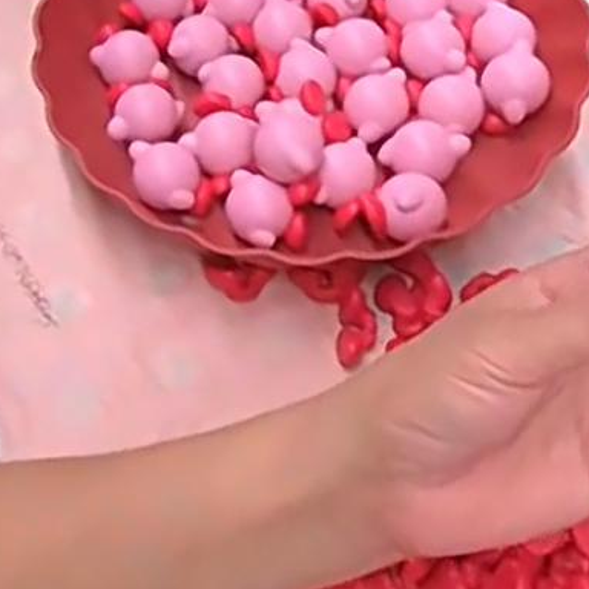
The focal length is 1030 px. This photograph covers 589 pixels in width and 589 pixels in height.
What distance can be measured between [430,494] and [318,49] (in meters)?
0.235

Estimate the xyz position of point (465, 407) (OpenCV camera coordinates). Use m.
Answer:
(0.046, 0.030, 0.295)

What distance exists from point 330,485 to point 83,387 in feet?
0.489

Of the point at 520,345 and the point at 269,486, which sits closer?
the point at 520,345

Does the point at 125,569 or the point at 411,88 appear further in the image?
the point at 411,88

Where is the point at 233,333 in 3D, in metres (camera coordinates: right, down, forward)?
(-0.026, 0.016, 0.440)

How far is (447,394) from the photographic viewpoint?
0.297 meters

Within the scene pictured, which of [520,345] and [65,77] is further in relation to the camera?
[65,77]

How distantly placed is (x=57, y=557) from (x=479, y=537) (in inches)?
5.13

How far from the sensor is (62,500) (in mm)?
352

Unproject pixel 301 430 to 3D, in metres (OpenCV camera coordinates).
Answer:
(0.001, 0.041, 0.332)

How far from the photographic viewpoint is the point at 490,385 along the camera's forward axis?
293 mm

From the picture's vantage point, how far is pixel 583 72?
1.477 ft

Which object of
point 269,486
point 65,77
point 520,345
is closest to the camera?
point 520,345

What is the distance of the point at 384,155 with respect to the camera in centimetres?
45.5

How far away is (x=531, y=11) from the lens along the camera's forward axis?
488 mm

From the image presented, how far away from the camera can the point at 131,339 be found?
17.28 inches

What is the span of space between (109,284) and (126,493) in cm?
12.6

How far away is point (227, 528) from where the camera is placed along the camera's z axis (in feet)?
1.083

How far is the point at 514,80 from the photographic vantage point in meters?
0.458

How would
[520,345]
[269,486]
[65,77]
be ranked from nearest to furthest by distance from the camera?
[520,345]
[269,486]
[65,77]

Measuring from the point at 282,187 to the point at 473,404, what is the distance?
172 millimetres

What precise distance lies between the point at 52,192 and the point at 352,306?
0.146 metres
